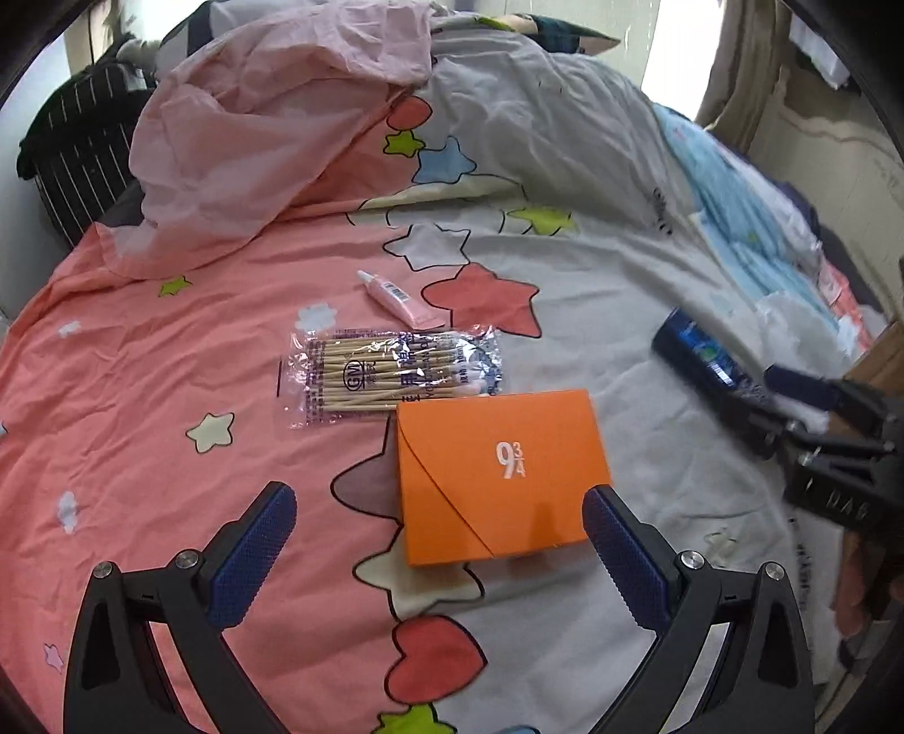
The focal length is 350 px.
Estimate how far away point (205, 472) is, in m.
0.156
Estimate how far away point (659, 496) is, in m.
0.165
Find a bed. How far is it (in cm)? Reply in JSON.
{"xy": [142, 396], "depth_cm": 17.6}
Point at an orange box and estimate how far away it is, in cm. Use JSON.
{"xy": [498, 475], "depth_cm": 14.6}
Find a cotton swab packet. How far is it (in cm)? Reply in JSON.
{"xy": [390, 373], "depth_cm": 18.8}
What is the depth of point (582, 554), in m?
0.149
